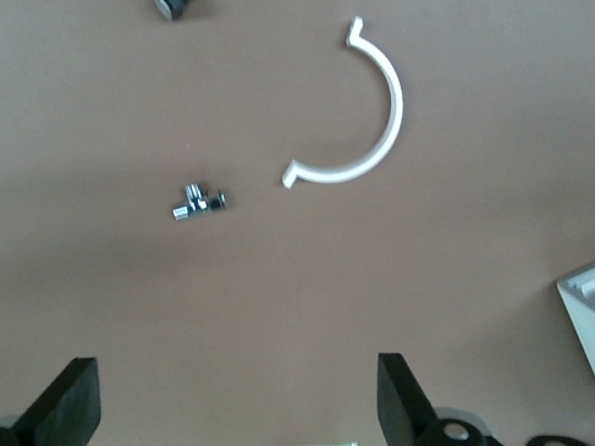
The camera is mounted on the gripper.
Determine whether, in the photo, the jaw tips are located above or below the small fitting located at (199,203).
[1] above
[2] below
2
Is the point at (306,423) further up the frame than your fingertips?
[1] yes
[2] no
2
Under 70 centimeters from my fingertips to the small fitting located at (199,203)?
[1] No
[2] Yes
2
